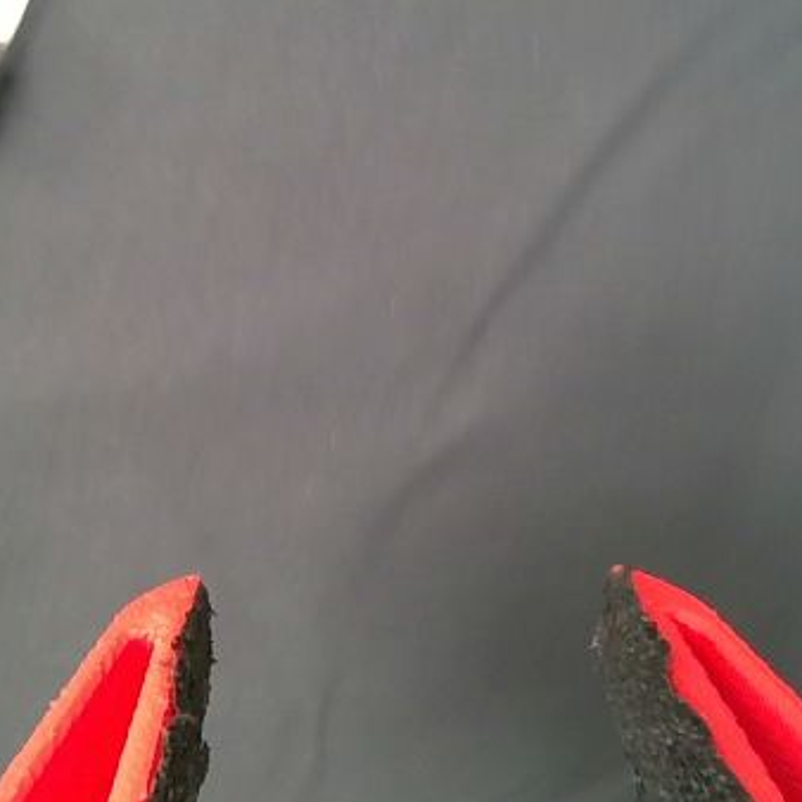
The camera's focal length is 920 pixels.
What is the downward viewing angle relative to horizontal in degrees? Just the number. 84
